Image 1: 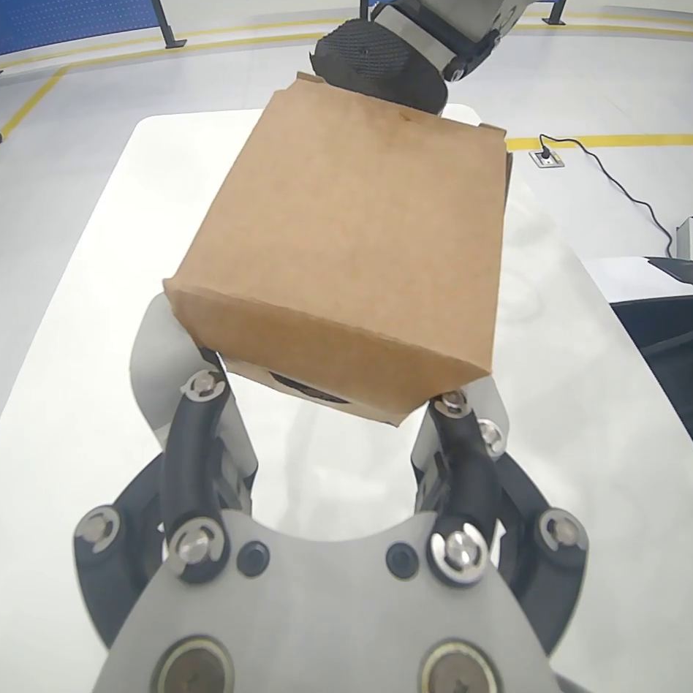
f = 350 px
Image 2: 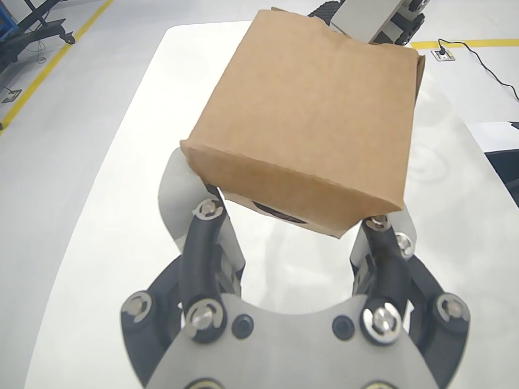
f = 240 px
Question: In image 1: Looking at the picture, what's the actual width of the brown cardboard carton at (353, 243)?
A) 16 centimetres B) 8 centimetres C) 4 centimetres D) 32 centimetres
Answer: B) 8 centimetres

